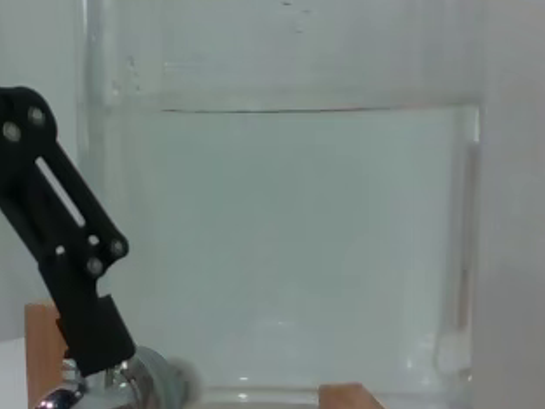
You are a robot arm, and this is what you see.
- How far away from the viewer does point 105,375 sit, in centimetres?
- Around 36.0 cm.
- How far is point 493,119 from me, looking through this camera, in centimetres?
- Around 53.1 cm.
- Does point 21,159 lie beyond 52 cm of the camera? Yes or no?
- No.
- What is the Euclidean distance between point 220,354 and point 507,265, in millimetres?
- Around 219 mm.
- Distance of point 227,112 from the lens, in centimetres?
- Around 35.0 cm.
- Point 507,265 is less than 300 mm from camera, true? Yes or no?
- No.
